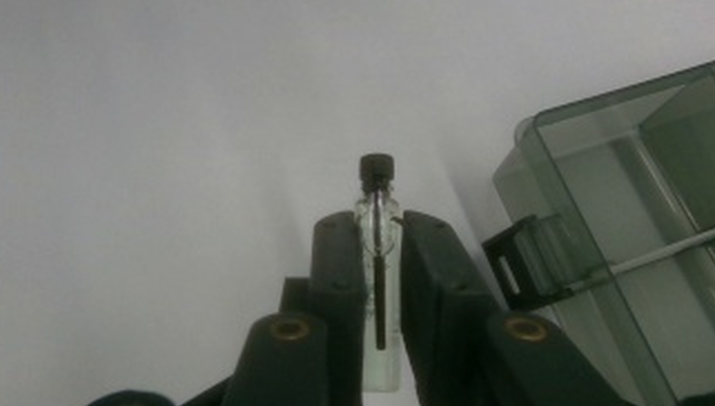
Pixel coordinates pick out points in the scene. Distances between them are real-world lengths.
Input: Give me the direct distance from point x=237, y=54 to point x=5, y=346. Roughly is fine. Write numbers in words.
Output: Thirteen centimetres
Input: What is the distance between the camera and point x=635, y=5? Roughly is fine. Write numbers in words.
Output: Twenty-two centimetres
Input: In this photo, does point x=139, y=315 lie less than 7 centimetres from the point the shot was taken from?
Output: No
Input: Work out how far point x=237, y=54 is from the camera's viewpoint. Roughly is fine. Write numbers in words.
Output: Nineteen centimetres
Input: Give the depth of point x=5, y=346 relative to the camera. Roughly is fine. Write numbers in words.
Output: Fifteen centimetres
